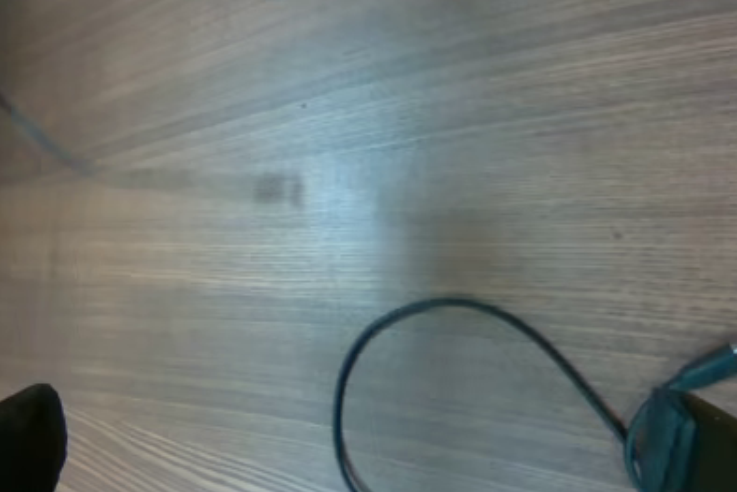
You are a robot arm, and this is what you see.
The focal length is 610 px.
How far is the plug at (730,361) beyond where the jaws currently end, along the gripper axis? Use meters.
~0.145 m
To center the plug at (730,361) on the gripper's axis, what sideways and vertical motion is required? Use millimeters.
Right by 164 mm and down by 110 mm
